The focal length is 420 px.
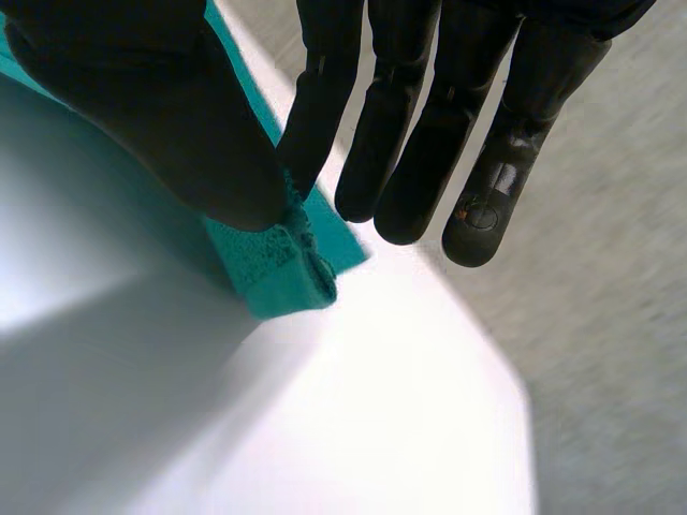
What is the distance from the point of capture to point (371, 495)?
0.875ft

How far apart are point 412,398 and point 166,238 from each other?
0.25 meters

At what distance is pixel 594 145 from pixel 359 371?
1.466 feet

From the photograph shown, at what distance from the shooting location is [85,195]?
0.23 meters

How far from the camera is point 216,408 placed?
0.725ft

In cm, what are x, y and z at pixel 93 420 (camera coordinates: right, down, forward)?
(-10.2, 6.9, 17.4)

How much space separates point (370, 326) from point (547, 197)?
352mm

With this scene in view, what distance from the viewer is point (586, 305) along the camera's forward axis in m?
0.60

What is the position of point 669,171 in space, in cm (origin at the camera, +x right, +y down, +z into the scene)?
(41.4, -10.4, 52.6)

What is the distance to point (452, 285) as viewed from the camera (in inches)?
26.13

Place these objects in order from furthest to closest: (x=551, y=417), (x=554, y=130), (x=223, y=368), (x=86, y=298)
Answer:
(x=551, y=417) → (x=554, y=130) → (x=223, y=368) → (x=86, y=298)

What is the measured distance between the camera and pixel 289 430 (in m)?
0.25

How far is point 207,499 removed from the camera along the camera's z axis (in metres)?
0.19

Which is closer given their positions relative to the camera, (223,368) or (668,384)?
(223,368)

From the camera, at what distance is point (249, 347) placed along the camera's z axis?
0.26m

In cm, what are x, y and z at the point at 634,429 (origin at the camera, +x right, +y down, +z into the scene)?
(44.0, 26.2, 62.4)

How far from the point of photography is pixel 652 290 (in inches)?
22.35

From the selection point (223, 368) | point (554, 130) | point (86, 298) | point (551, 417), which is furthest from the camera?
point (551, 417)

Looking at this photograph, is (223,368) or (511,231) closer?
(223,368)

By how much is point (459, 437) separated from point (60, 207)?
0.38 m

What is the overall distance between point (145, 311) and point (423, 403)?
0.26m

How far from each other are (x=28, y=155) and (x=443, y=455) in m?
0.37

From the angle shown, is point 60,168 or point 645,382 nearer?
point 60,168
